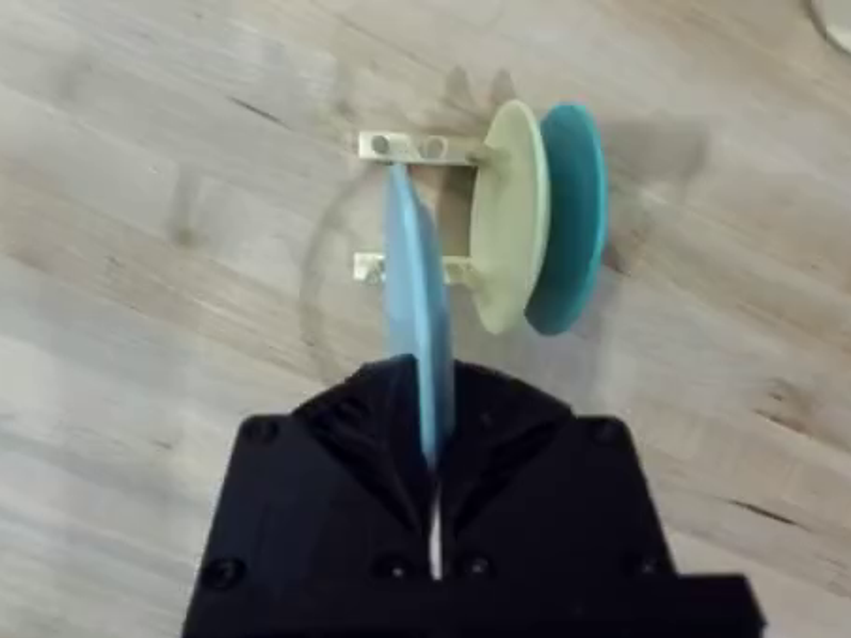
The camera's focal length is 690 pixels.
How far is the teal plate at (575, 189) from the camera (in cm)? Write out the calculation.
Physical size ≈ 10.3 cm
Opposite edges: (560, 331), (578, 106)
Size in the image = √((578 − 560)² + (331 − 106)²) = 226 px
Depth = focal length × physical size / size in the image = 690 × 10.3 / 226 = 31.4 cm
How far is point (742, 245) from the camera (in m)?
0.416
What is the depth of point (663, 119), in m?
0.399
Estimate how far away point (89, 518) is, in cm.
43.6
